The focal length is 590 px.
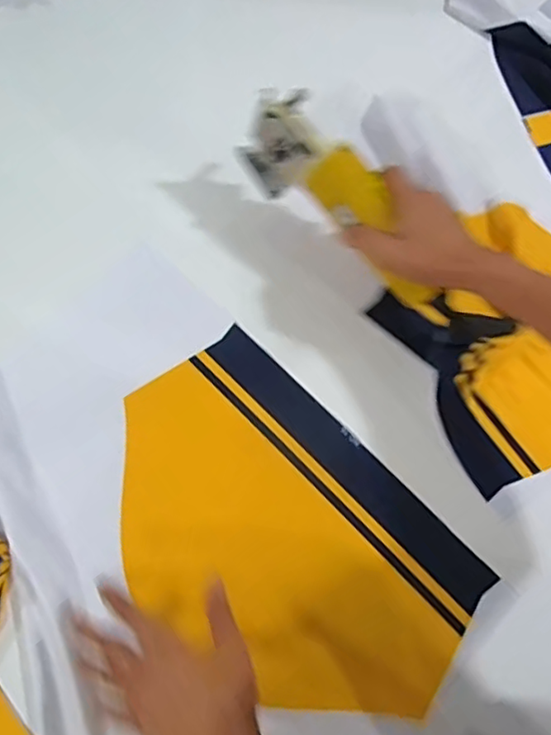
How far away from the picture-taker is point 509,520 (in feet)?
1.818

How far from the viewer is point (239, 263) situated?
24.49 inches

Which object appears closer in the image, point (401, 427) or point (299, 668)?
point (299, 668)

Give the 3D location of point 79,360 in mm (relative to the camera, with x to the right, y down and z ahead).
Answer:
(-206, -8, 610)

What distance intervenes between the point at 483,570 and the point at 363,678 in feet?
0.462

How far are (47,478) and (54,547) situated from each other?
0.212ft

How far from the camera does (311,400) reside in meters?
0.590

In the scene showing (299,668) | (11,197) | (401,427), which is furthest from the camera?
(11,197)

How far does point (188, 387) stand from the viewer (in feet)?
1.938

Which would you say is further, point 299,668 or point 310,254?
point 310,254

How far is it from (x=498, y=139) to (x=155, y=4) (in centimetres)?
48.2

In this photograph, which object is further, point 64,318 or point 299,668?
point 64,318

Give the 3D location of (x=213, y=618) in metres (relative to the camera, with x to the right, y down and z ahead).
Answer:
(-0.050, 0.198, 0.479)

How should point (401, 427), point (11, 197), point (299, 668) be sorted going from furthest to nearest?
1. point (11, 197)
2. point (401, 427)
3. point (299, 668)

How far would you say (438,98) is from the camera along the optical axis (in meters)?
0.684

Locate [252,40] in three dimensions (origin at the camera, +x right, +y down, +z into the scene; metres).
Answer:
(-0.031, -0.437, 0.756)

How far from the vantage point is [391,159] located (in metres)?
0.645

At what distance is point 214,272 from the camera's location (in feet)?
2.036

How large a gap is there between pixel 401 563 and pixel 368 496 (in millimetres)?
63

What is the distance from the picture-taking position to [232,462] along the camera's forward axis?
577mm

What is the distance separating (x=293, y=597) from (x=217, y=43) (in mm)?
685

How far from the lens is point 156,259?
24.66 inches

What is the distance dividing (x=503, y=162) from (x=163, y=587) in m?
0.572
